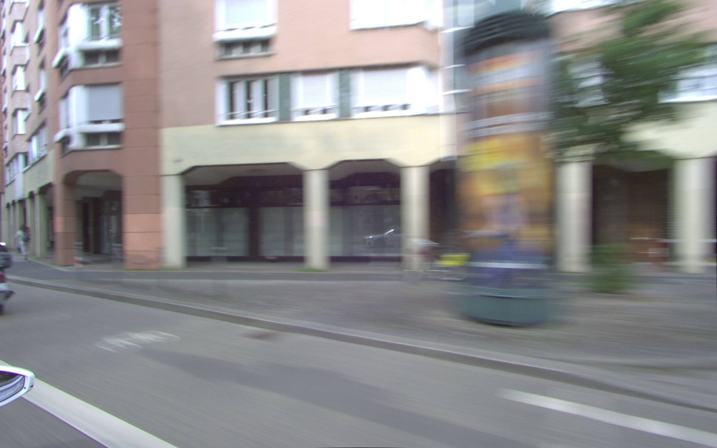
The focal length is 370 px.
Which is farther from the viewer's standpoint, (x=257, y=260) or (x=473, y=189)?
(x=257, y=260)

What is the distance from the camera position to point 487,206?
5485mm

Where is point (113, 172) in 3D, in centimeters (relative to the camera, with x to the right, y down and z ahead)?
(-911, -209, 1360)

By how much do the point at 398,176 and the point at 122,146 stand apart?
385 inches

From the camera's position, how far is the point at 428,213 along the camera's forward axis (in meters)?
13.7

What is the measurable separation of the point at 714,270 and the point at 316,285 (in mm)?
12385

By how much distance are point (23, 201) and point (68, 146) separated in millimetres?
14319

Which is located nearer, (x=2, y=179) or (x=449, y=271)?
(x=449, y=271)

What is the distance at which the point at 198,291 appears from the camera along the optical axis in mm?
8544

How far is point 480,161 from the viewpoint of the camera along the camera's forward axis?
556 cm

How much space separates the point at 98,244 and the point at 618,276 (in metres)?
24.3

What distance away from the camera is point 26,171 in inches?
845

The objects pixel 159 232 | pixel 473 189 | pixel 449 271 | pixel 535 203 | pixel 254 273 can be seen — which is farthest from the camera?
pixel 159 232

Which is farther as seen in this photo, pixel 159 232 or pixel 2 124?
pixel 2 124

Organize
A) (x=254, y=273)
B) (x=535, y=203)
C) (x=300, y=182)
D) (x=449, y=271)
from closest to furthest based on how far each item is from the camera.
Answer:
(x=535, y=203), (x=449, y=271), (x=254, y=273), (x=300, y=182)

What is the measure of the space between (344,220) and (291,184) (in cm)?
255

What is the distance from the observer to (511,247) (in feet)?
17.5

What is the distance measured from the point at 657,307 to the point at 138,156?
14.6m

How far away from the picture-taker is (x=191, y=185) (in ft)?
50.2

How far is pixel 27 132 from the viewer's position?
2362 cm

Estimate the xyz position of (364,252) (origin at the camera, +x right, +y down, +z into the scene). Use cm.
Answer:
(21, 82, 1437)

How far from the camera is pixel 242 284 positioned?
9393 mm

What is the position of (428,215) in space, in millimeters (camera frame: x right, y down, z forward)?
(2593, -547, 13683)
